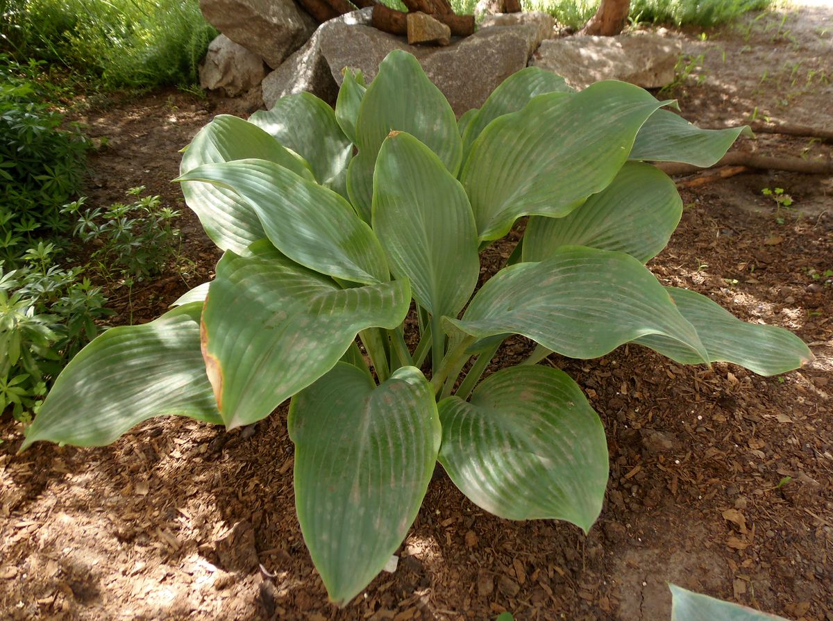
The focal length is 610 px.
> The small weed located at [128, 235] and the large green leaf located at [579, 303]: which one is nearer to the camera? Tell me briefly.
the large green leaf
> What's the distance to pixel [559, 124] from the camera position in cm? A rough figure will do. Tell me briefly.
That's 70 cm.
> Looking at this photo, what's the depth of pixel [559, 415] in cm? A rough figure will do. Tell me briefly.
Looks like 61 cm.
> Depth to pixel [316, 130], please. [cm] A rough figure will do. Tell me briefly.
I'd estimate 83 cm.
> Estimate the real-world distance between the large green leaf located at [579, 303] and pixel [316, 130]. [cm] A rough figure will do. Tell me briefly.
Somewhere around 46 cm.
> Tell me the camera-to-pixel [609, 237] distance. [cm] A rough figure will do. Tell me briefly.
It's roughly 72 cm from the lens.
